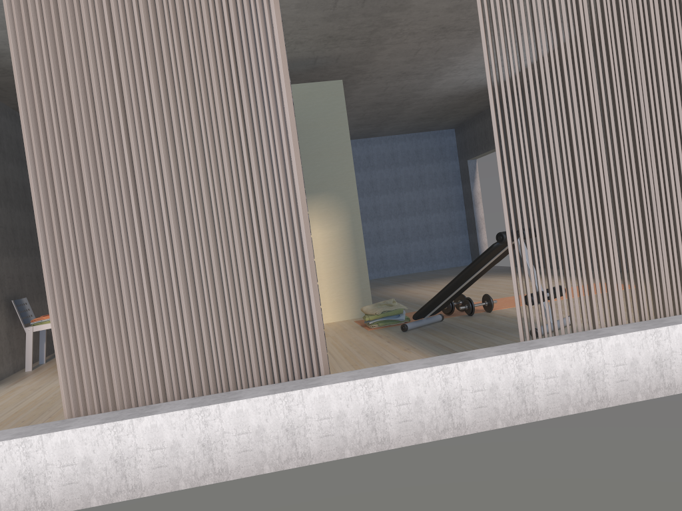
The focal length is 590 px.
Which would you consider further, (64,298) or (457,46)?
(457,46)

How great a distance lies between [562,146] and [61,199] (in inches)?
88.8

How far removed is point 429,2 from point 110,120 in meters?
3.51

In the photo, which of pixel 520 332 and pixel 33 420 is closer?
pixel 520 332

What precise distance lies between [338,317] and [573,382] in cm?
377

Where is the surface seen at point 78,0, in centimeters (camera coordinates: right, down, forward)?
(-110, -107, 247)

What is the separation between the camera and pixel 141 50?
249cm

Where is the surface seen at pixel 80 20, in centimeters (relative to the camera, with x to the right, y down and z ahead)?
(-109, -98, 246)

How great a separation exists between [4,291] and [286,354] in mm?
4268

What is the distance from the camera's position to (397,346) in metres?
4.38

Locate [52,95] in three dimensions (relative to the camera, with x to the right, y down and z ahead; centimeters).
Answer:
(-119, -66, 244)

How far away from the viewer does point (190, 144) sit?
2.52 meters

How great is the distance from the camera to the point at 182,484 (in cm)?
233

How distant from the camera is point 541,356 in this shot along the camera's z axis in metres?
2.56

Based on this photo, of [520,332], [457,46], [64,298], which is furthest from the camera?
[457,46]

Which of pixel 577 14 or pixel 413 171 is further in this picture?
pixel 413 171

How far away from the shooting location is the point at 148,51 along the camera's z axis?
250 centimetres

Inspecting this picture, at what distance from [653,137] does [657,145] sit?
52mm

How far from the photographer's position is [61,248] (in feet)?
8.07

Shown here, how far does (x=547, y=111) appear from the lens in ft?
9.13

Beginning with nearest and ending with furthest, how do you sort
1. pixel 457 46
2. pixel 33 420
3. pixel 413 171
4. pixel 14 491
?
pixel 14 491
pixel 33 420
pixel 457 46
pixel 413 171

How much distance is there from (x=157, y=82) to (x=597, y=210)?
2114mm

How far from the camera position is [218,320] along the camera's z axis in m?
2.57
